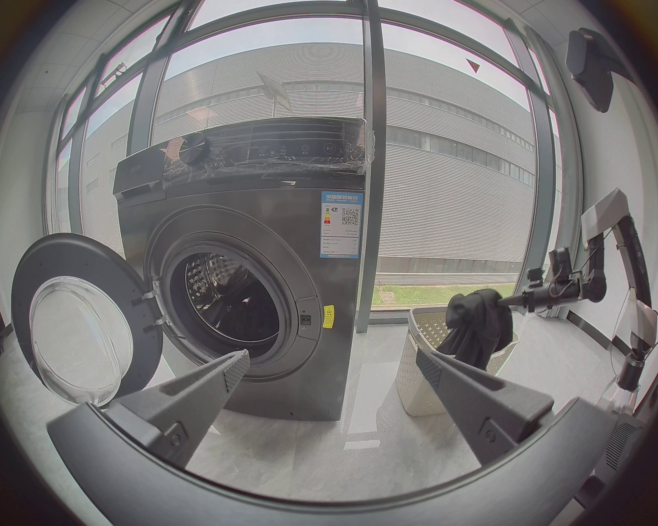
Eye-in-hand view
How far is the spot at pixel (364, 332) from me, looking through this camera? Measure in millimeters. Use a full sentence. The range from the camera to the spot at pixel (364, 332) is 987 mm.
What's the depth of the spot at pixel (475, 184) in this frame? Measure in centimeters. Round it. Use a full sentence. Looking through the camera, the spot at pixel (475, 184) is about 84 cm away.
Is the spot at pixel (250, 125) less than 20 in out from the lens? yes
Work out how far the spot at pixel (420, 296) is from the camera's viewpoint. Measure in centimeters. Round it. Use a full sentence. The spot at pixel (420, 296) lies at roughly 108 cm from the camera.
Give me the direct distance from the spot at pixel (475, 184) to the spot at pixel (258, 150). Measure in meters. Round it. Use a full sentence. From the spot at pixel (475, 184) to the spot at pixel (258, 150) it is 1.21 m.
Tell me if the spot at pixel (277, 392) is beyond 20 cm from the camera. yes
